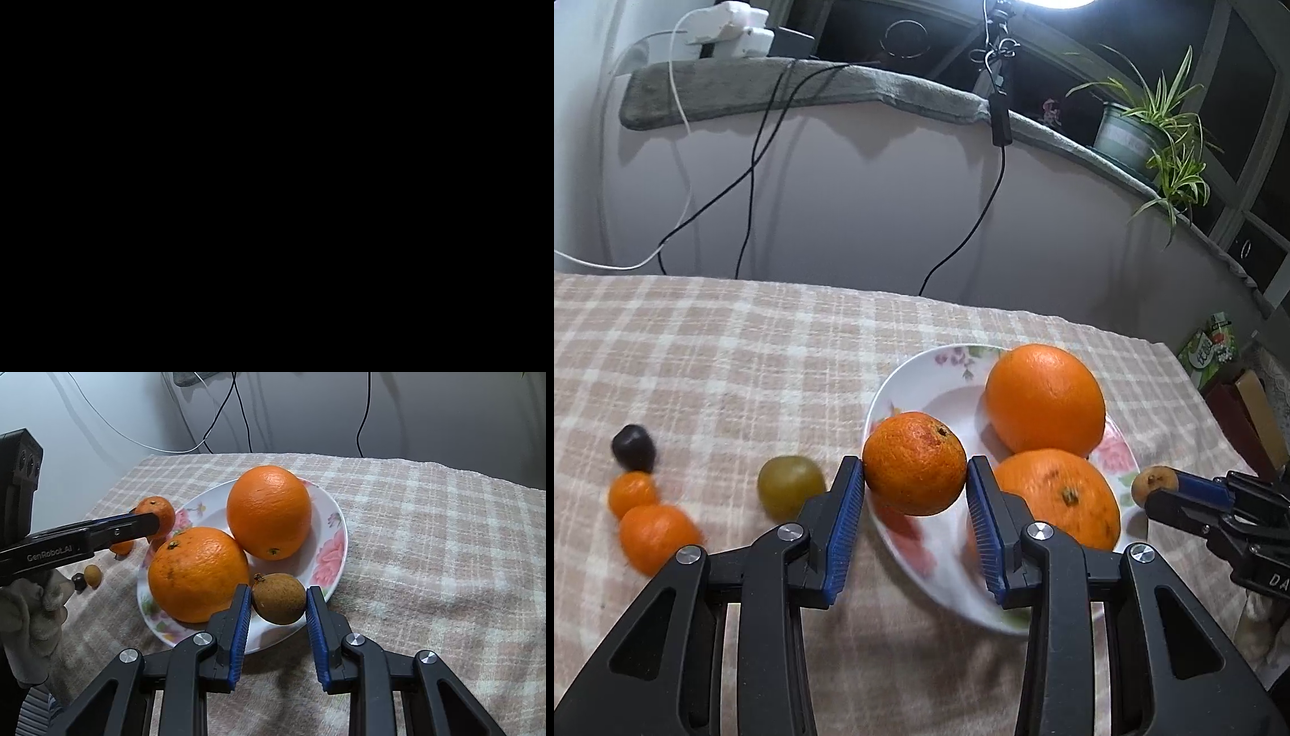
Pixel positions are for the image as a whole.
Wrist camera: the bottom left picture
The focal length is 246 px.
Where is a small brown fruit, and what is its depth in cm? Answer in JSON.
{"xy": [278, 598], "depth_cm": 11.0}
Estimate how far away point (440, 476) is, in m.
0.23
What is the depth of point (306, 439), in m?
0.48
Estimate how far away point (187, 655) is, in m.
0.07
